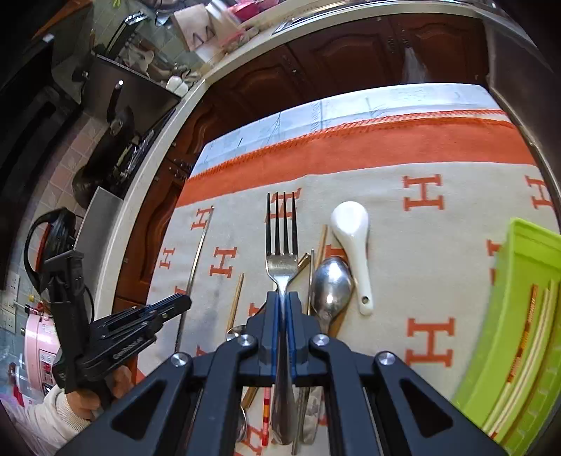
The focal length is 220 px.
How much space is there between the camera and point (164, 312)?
0.187 metres

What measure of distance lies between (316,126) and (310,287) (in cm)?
25.7

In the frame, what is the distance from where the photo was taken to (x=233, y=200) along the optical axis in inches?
13.25

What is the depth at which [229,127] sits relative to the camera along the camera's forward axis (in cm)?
77.1

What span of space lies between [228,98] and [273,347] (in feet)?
3.040

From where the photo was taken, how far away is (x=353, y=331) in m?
0.176

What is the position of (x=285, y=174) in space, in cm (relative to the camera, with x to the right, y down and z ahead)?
(0.7, -9.6, 29.6)

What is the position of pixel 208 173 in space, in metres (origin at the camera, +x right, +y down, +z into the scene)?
(-0.153, -0.143, 0.420)

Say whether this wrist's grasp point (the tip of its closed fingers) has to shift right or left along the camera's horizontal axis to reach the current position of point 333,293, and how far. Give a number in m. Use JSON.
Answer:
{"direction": "right", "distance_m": 0.046}

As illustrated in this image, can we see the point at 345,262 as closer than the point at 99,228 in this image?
Yes

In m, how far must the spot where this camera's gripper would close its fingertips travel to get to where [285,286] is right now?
0.009

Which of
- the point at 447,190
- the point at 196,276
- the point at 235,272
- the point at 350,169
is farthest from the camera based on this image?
the point at 196,276

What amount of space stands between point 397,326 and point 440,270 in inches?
2.49

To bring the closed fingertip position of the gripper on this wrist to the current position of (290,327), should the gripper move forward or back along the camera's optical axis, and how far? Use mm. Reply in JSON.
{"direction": "back", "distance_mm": 35}

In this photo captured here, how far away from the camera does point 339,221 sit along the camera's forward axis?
0.210m

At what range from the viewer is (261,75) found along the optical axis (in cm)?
61.7

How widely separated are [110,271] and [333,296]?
0.469m

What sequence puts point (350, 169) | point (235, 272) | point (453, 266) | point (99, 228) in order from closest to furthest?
point (453, 266)
point (350, 169)
point (235, 272)
point (99, 228)

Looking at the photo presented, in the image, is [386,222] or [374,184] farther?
[374,184]

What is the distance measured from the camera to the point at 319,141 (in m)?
0.285

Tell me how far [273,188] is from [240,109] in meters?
0.701

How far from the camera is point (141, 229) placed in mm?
462

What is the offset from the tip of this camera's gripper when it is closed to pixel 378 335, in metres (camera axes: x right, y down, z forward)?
(0.085, 0.047, 0.033)

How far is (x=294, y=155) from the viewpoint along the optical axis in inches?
11.92

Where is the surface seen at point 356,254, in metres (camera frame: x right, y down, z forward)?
(0.069, 0.012, 0.189)

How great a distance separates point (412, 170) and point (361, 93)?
0.670 feet

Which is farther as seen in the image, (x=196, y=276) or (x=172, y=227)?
(x=172, y=227)
